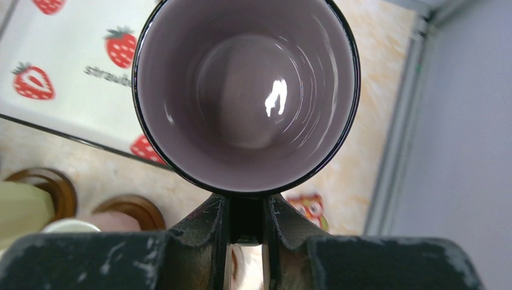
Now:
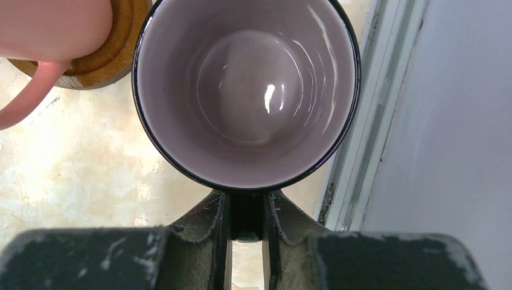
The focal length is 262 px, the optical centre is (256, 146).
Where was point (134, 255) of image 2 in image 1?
on the gripper
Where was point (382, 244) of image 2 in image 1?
on the gripper
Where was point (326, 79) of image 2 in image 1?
moved
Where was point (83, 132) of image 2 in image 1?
out of view
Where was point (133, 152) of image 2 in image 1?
out of view
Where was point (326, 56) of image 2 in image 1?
moved
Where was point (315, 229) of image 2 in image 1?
on the gripper
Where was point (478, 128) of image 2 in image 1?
out of view
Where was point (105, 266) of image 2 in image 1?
on the gripper
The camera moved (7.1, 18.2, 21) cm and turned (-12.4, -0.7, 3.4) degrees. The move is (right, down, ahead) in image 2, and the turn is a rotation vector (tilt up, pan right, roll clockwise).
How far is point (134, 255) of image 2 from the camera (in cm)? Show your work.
In image 1: it moves with the camera, so can't triangulate
Depth ≈ 3.2 cm
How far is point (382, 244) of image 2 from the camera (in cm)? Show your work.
In image 1: it moves with the camera, so can't triangulate
Depth ≈ 3.4 cm
